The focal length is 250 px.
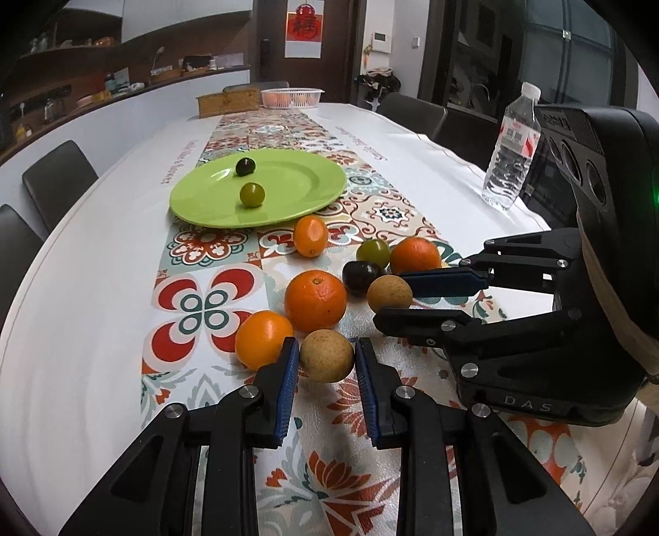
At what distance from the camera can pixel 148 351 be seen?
142 mm

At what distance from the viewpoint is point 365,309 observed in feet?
0.598

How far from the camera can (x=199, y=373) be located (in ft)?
0.454

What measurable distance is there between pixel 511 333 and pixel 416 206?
24.9 centimetres

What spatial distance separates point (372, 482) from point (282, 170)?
0.362 m

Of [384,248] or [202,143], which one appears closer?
[384,248]

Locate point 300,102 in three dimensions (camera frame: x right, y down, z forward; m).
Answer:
(-0.102, -0.702, 0.821)

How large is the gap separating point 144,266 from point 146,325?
2.92 inches

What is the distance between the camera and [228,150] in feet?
1.407

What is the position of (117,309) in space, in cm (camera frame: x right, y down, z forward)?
(-18.0, 2.6, 16.2)

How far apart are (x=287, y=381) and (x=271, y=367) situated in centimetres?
1.1

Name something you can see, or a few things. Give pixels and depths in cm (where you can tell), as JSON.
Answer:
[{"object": "water bottle", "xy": [511, 149]}, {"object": "white basket", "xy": [293, 98], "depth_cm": 79.3}, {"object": "brown fruit", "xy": [326, 356], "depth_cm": 11.6}, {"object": "green plate", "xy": [288, 194], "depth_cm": 28.6}, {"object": "wooden box", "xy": [229, 102], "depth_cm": 76.8}, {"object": "dark fruit", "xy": [245, 166], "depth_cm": 31.2}]

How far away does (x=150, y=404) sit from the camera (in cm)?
11.7

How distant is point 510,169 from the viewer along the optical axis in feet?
0.930

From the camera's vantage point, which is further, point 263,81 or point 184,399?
point 263,81

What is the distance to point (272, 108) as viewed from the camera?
83.4cm

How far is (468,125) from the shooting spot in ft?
5.638

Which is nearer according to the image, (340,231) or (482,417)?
(482,417)
